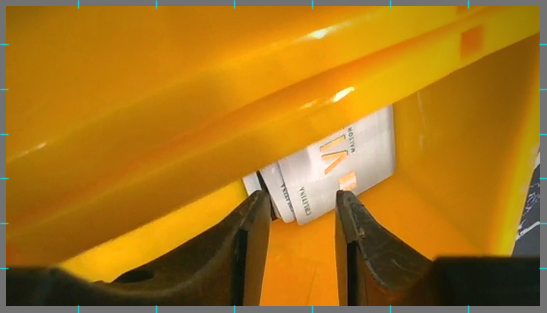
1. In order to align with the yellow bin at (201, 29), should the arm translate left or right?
left
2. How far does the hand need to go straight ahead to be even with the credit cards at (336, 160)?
0.025 m
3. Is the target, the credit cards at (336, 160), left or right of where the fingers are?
right
